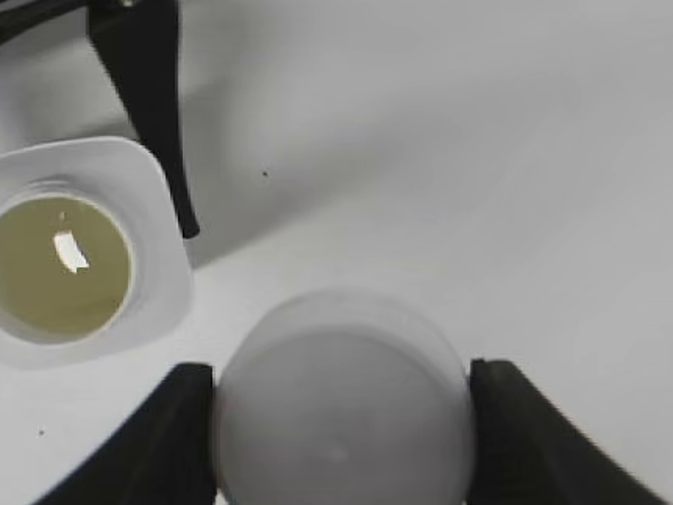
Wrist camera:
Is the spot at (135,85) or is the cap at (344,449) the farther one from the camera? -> spot at (135,85)
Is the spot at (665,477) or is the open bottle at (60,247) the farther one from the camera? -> spot at (665,477)
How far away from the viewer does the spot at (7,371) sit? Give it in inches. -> 11.4
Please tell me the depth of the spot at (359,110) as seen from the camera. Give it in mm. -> 300
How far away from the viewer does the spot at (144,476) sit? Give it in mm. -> 85
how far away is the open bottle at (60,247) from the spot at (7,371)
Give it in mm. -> 144
